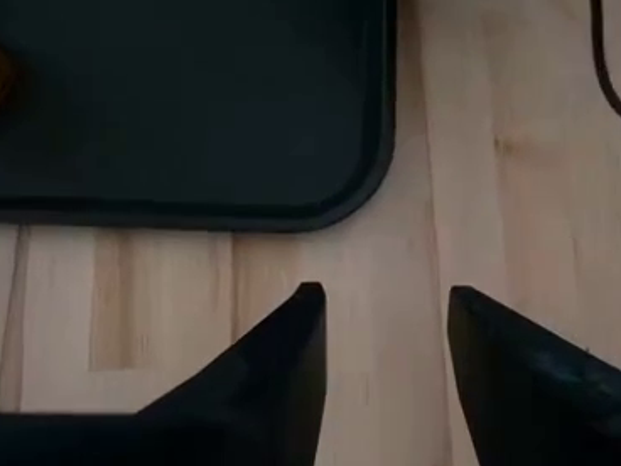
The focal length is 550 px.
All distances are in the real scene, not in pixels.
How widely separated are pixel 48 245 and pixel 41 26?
6.45 inches

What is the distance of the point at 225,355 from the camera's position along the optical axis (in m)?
0.074

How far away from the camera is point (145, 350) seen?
0.352 meters

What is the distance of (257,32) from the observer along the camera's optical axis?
0.397 meters

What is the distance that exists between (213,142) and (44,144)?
11.7 cm

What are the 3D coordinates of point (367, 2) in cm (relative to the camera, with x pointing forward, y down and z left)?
(39.8, -17.1, -4.2)

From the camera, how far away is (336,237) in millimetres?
364

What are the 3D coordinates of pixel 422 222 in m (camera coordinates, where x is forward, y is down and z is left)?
(0.365, -0.008, -0.076)

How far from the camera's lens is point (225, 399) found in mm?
63

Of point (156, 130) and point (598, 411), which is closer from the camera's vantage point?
point (598, 411)

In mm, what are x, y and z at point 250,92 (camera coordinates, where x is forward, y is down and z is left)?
(387, -100, 42)

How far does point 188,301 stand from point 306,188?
0.350 ft

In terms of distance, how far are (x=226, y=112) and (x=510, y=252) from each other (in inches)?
8.54

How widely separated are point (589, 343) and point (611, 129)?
153 millimetres

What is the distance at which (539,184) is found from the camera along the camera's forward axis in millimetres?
367

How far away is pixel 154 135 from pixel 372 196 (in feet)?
0.513

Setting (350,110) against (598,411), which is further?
(350,110)

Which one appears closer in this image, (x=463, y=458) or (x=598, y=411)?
(x=598, y=411)

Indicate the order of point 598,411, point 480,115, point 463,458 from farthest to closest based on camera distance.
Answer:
point 480,115
point 463,458
point 598,411

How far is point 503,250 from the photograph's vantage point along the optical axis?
0.359 meters

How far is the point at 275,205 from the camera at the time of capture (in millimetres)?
370

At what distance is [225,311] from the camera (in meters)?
0.355

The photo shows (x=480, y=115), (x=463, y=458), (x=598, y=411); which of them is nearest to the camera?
(x=598, y=411)
